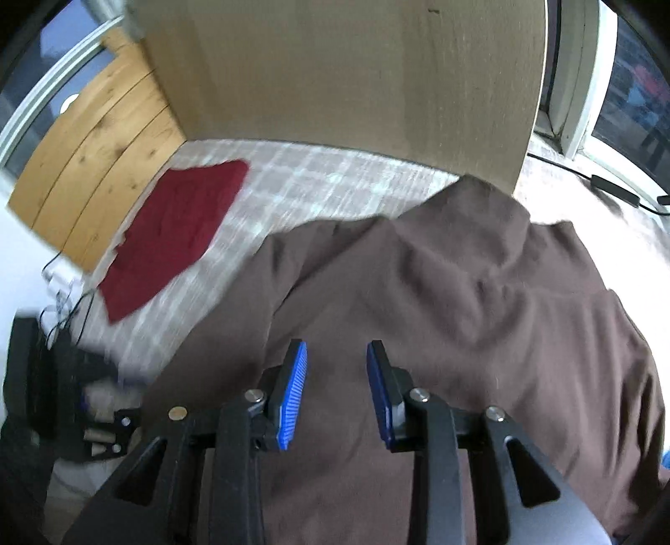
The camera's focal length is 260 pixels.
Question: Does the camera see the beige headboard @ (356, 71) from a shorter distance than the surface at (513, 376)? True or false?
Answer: False

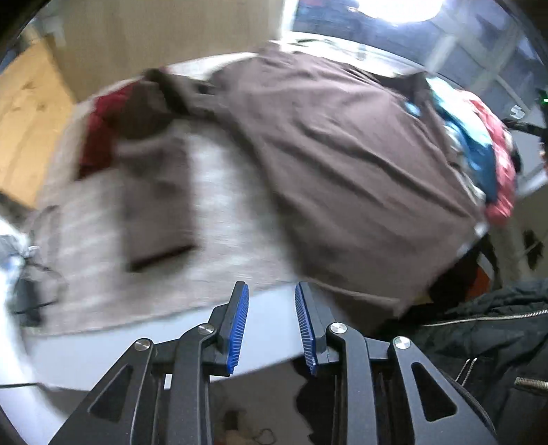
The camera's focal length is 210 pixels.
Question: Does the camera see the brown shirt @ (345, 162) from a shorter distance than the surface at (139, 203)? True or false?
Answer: False

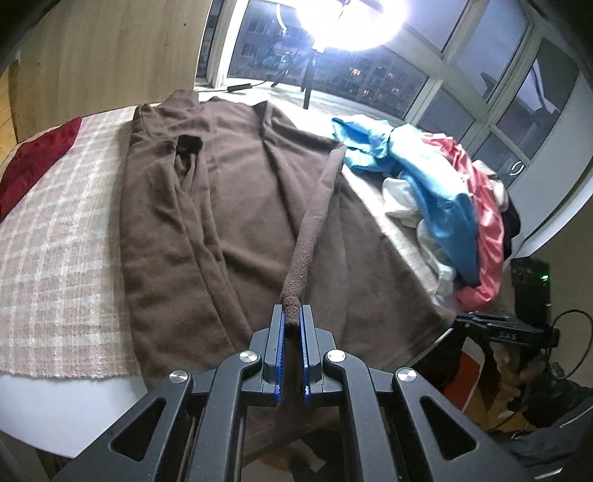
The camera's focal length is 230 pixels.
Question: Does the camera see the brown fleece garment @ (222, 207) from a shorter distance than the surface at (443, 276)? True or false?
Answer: True

